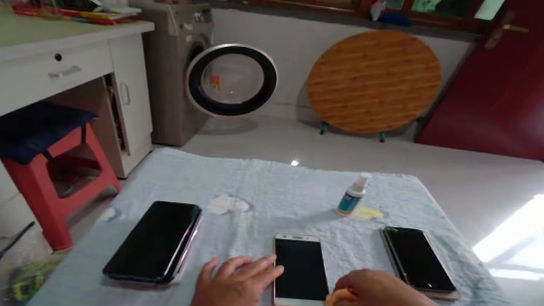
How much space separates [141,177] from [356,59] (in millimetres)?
1696

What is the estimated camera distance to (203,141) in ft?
6.147

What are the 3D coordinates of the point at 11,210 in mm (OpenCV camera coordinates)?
(-633, 187, 735)

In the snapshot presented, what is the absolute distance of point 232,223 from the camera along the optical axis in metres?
0.492

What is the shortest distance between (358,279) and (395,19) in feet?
6.707

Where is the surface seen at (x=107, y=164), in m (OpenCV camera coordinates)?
(-0.586, 0.057, 1.092)

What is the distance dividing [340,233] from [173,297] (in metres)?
0.279

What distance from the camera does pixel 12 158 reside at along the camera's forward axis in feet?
2.410

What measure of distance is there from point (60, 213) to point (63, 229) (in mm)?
72

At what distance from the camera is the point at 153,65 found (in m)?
1.400

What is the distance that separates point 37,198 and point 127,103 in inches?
21.07

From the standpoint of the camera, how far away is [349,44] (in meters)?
1.846

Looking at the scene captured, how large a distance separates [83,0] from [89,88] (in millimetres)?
341

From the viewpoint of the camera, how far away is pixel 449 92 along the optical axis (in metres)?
2.027

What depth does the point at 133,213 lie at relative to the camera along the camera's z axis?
0.482m

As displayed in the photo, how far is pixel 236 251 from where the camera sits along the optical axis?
0.435m

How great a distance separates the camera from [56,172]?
4.411 ft

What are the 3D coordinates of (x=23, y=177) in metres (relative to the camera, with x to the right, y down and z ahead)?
(-0.636, 0.084, 0.782)
